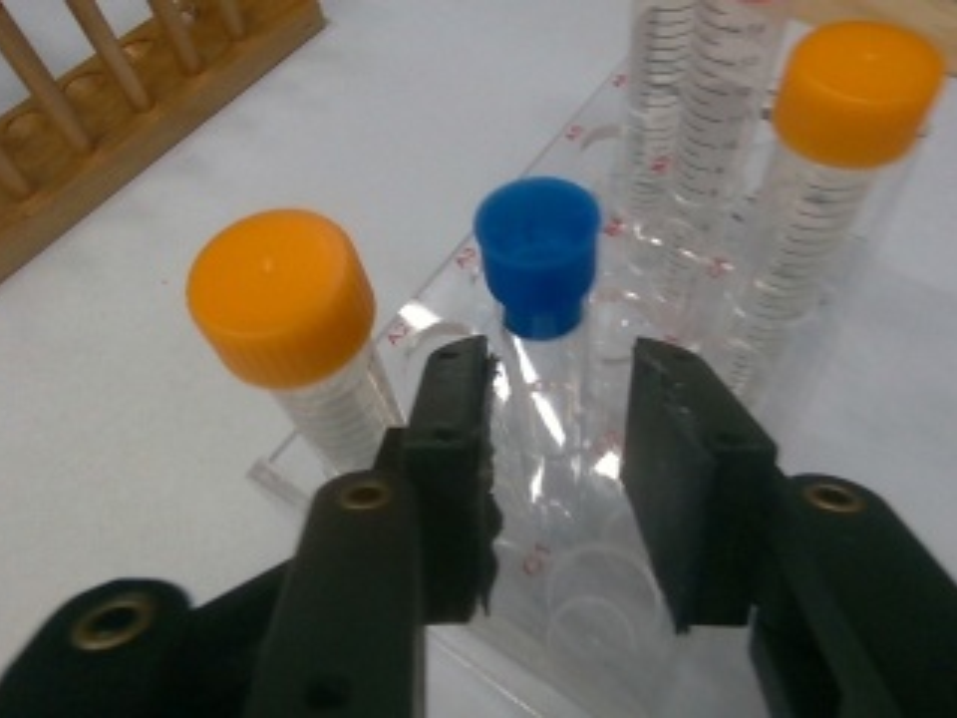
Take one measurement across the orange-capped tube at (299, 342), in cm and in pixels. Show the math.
Physical size ≈ 2.0 cm
Edges: (255, 387), (367, 275)
Size in pixels = sqrt((367 - 255)^2 + (387 - 275)^2) = 158 px
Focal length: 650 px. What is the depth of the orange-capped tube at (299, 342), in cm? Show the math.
Depth = focal length * physical size / size in pixels = 650 * 2.0 / 158 = 8.2 cm
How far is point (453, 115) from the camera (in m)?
0.284
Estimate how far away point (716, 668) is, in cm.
15.6
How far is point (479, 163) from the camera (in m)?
0.265
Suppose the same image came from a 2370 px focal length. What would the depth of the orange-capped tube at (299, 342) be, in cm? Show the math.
Depth = focal length * physical size / size in pixels = 2370 * 2.0 / 158 = 30.0 cm
